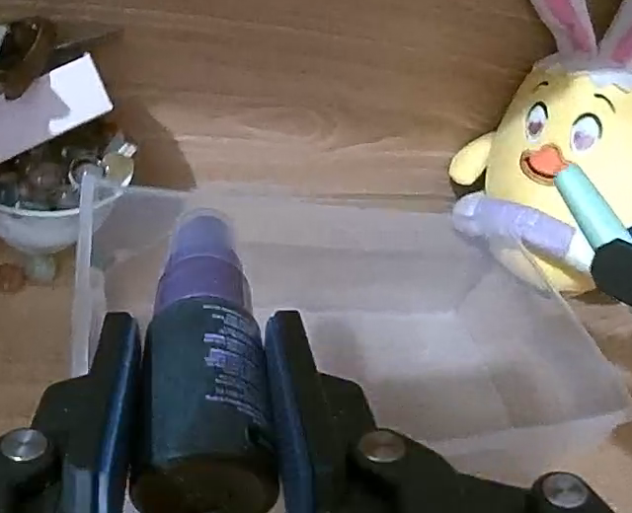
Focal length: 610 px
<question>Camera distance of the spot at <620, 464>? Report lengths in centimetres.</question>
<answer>Its depth is about 34.1 centimetres.</answer>
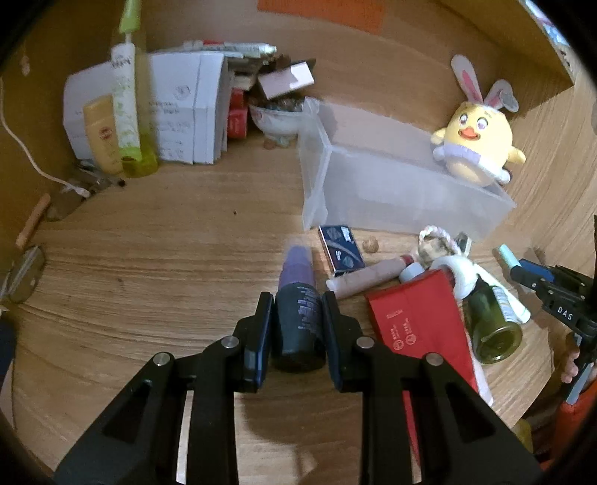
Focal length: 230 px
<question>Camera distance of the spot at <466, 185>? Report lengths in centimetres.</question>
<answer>Its depth is about 16.6 centimetres.</answer>
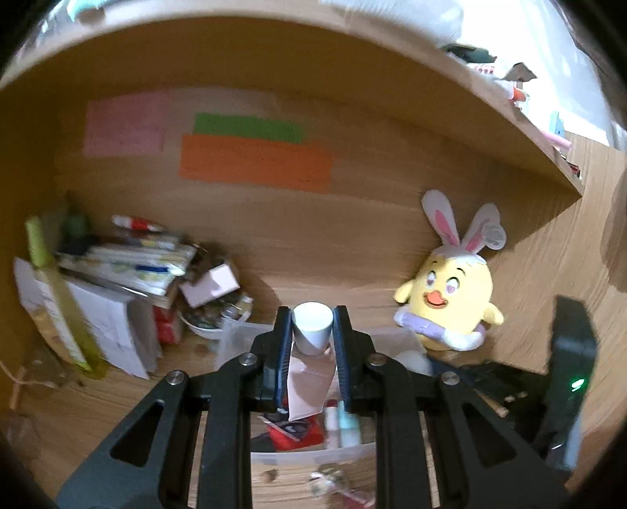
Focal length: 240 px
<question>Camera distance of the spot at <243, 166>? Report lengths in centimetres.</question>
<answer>Its depth is about 29.7 centimetres.</answer>
